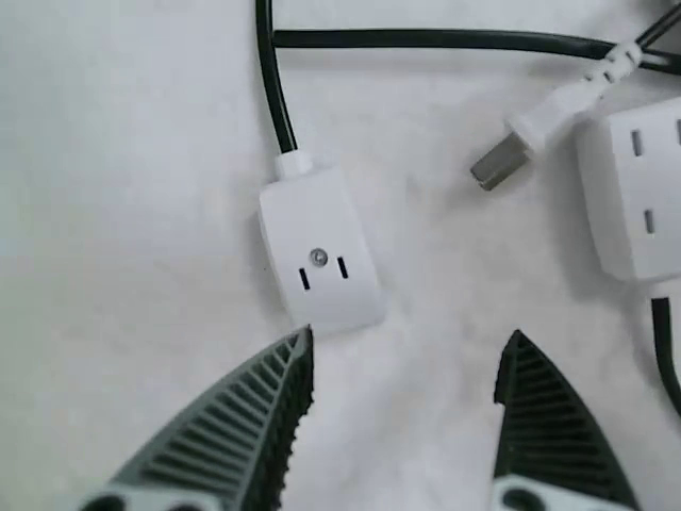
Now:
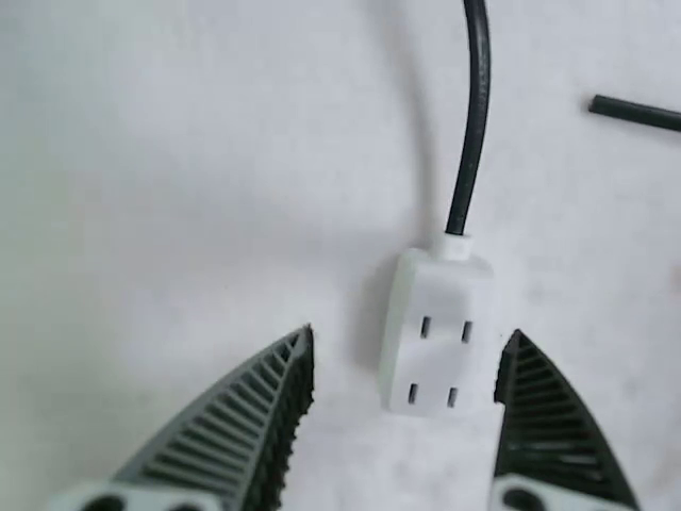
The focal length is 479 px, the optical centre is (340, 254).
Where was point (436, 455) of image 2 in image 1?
hidden
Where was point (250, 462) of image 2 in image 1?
on the gripper
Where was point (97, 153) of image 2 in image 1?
out of view
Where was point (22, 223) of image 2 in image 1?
out of view
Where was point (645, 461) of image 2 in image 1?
[442, 376]
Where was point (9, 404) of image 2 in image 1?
out of view
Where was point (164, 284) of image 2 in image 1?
out of view
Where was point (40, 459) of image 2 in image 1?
out of view
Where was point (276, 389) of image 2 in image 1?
on the gripper
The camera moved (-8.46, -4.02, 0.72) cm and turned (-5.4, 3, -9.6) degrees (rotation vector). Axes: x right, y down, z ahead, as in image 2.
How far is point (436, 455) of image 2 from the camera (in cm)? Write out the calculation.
Same point in image 1: hidden, so can't triangulate
Estimated depth ≈ 16.9 cm
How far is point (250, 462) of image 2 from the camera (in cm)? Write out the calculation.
Same point in image 1: it moves with the camera, so can't triangulate
Estimated depth ≈ 8.3 cm
